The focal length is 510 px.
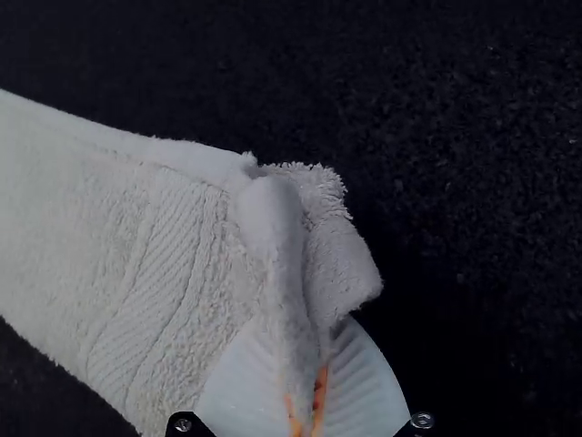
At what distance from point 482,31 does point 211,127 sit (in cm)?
9.5

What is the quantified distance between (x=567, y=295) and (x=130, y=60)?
187 millimetres

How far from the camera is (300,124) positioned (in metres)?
0.150

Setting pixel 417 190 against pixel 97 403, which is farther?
pixel 97 403

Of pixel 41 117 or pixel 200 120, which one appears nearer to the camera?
pixel 200 120

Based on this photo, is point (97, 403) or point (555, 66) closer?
point (555, 66)

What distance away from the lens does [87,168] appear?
0.188m

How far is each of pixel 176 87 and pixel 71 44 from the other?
100 mm

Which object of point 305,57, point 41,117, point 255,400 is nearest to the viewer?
point 255,400

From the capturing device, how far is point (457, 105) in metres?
0.129

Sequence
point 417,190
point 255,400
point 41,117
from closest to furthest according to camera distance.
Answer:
point 255,400 → point 417,190 → point 41,117

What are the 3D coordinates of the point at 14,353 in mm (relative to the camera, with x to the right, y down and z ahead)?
(-137, 61, 198)

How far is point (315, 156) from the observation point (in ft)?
0.479

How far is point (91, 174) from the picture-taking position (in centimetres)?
18.6

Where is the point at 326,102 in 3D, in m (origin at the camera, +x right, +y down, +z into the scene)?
(0.009, -0.038, 0.148)

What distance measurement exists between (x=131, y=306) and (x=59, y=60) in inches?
5.95

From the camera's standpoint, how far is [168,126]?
17.5cm

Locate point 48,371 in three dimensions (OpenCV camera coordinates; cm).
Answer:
(-10.7, 6.2, 18.2)

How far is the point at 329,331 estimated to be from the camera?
0.119 metres

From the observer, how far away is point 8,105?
0.240 m

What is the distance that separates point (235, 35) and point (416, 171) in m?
0.086

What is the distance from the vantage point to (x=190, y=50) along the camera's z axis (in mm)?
178

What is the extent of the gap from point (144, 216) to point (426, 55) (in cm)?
10.7
